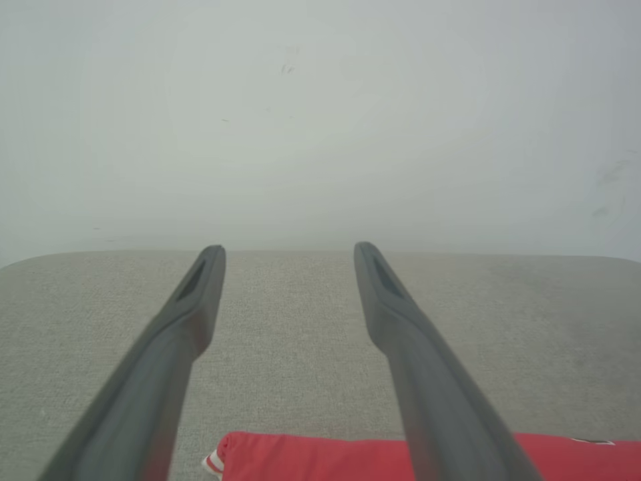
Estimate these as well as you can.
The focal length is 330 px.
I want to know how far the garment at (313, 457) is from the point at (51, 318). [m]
0.314 m
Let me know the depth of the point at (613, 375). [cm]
33.9 cm
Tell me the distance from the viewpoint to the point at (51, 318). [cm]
33.6 cm
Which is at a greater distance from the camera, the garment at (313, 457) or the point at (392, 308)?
the garment at (313, 457)
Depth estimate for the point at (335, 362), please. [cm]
32.0 cm
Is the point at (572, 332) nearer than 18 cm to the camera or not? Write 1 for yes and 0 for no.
0
